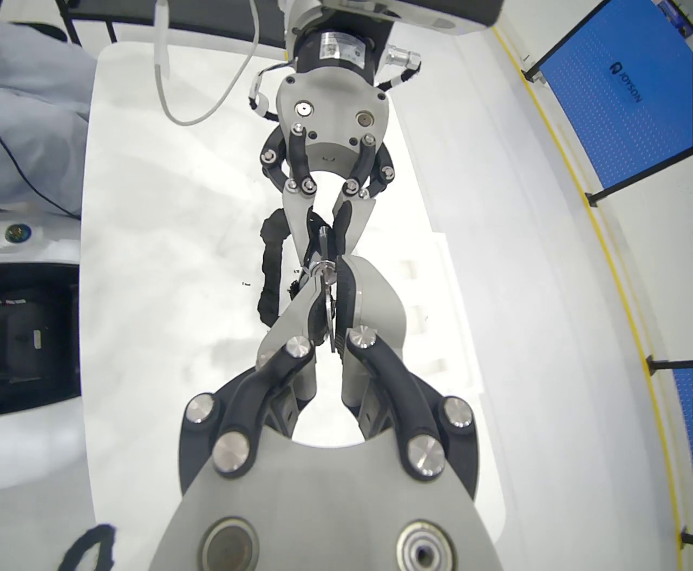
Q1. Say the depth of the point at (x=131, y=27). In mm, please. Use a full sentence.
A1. From where the picture was taken, the point at (x=131, y=27) is about 1047 mm away.

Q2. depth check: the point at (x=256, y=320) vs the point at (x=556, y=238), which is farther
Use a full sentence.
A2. Measured from the camera, the farther of the point at (x=256, y=320) and the point at (x=556, y=238) is the point at (x=556, y=238).

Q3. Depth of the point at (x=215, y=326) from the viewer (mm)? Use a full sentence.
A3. In camera coordinates, the point at (x=215, y=326) has a depth of 368 mm.

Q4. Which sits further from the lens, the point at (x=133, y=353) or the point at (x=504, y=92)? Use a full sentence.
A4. Of the point at (x=504, y=92) and the point at (x=133, y=353), the more distant from the viewpoint is the point at (x=504, y=92).

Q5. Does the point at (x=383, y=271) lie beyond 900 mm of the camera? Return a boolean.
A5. false

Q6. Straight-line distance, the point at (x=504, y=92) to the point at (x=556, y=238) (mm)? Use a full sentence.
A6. Measured in 3D, the distance from the point at (x=504, y=92) to the point at (x=556, y=238) is 1438 mm.

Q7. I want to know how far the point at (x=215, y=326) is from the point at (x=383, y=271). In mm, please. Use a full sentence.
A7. A string stretched from the point at (x=215, y=326) to the point at (x=383, y=271) would measure 282 mm.

